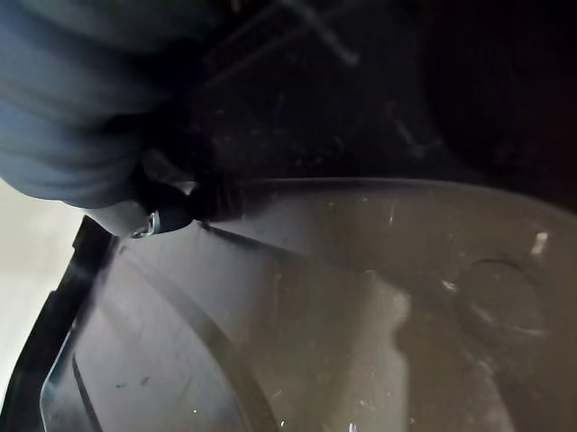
Question: Quick one: depth of the spot at [317, 393]?
A: 0.05 m
B: 0.04 m
C: 0.08 m
Answer: C

Question: Estimate the true distance between the spot at [343, 93] and the spot at [349, 164]. A rough figure will do.
Answer: 0.02 m

Question: How far from the camera would you say the spot at [416, 297] is?
A: 0.10 m
B: 0.06 m
Answer: B

Question: How far from the camera would you say the spot at [349, 164] is?
A: 0.07 m
B: 0.15 m
Answer: A

Question: distance from camera to the spot at [343, 93]?
A: 0.09 m
B: 0.06 m
C: 0.12 m
Answer: B

Question: i need the depth for the spot at [309, 225]
A: 0.08 m
B: 0.05 m
Answer: A

Question: I want to know how far the spot at [416, 297] is from the spot at [317, 393].
A: 0.04 m
B: 0.06 m
C: 0.10 m
D: 0.17 m
Answer: A

Question: Quick one: depth of the spot at [440, 193]?
A: 0.03 m
B: 0.06 m
C: 0.02 m
D: 0.11 m
Answer: B

